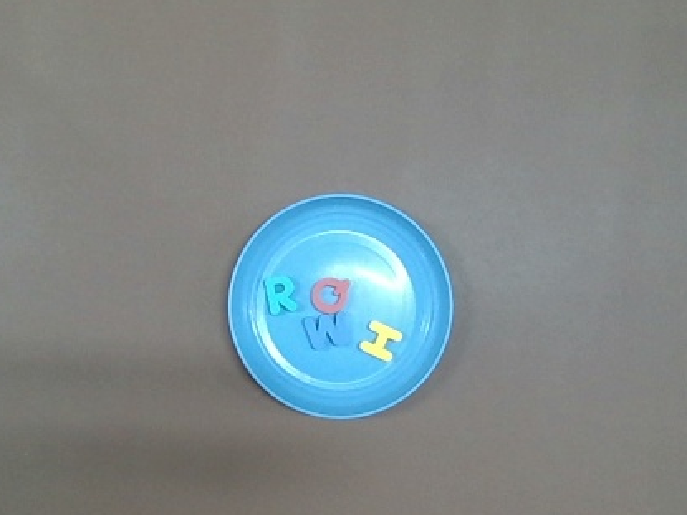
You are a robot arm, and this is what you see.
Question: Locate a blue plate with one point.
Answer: column 338, row 381

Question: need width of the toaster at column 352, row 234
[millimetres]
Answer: Not in this picture

